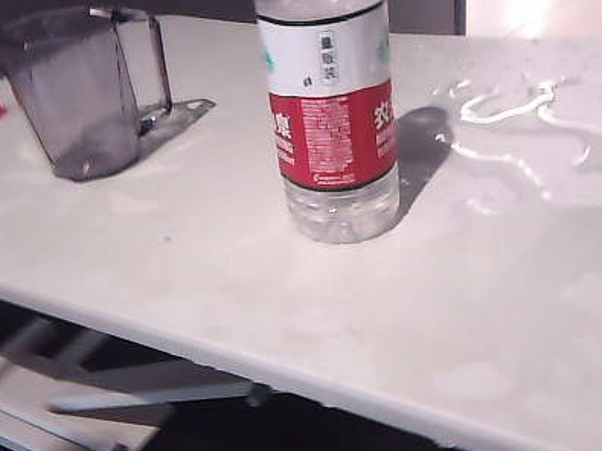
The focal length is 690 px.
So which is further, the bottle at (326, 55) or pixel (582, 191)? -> pixel (582, 191)
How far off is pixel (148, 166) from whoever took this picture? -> ~50.4 centimetres
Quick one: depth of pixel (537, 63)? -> ~58.0 centimetres
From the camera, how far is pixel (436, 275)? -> ~35.8 centimetres
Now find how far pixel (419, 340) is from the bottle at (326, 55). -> ~14.0 centimetres
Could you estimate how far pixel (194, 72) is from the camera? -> ~66.3 centimetres
